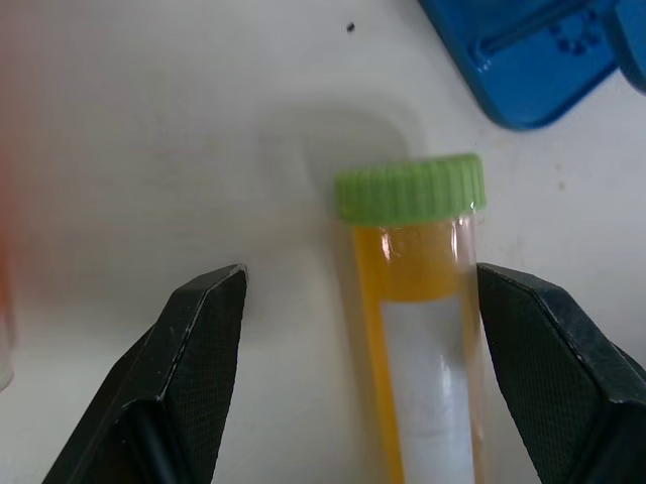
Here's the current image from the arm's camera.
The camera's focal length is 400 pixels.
Give the depth of pixel x=570, y=314 relative to the camera. Tell me briefly.
Answer: Looks like 70mm.
Tell which is farther away: pixel x=394, y=385 or pixel x=528, y=337. Answer in a sentence.
Answer: Pixel x=394, y=385 lies farther out.
What is the Euclidean distance between pixel x=202, y=123 and the yellow test tube at x=424, y=342? Answer in a sentence.
Answer: They're about 75mm apart.
What is the depth value of pixel x=449, y=171? Tell me briefly.
Answer: 88mm.
does the yellow test tube at x=424, y=342 exceed 200mm in distance from the camera
Answer: no
how far between pixel x=394, y=385 and pixel x=528, y=337
Tell me briefly.
Answer: Estimated: 38mm.
depth from camera for pixel x=228, y=133
Answer in a sentence.
Answer: That's 97mm.
